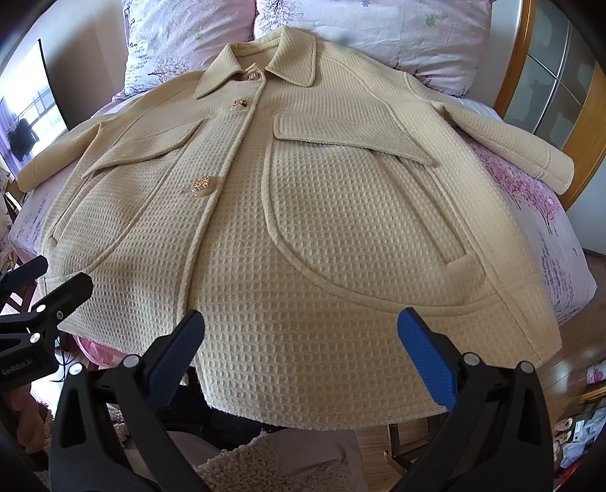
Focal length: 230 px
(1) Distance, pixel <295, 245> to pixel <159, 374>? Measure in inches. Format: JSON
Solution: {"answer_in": 4.5}
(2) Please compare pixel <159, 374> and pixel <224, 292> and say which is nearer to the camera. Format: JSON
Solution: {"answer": "pixel <159, 374>"}
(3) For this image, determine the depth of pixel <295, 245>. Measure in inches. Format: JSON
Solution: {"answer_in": 6.2}
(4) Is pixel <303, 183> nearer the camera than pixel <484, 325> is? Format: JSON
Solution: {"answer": false}
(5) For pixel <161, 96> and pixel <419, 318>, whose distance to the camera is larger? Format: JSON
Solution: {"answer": "pixel <161, 96>"}
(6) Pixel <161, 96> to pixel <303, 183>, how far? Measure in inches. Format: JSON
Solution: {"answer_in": 14.8}
